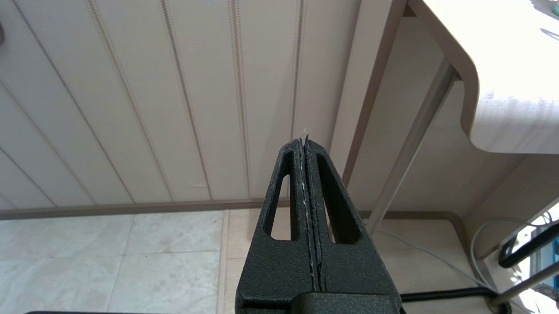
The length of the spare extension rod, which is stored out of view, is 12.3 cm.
Need depth of the point at (57, 58) from the camera. Report lengths in centimetres.
~58.6 cm

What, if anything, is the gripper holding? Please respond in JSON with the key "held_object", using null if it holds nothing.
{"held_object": null}

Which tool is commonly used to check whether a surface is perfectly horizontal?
A spirit level

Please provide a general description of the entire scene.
A black gripper extends into the view from the bottom, with a pale panelled surface marked by long grooves behind it. A light-coloured tabletop with a rounded corner stands at the upper right, with a metal leg beneath it. Pale tiled flooring is visible at the lower left, and cables can be seen at the lower right.

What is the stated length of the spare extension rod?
12.3 cm

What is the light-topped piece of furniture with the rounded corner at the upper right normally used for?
Supporting items or work

Could you estimate how far the wall panels at (166, 83) is from the camera? Report lengths in centimetres.
~64.1 cm

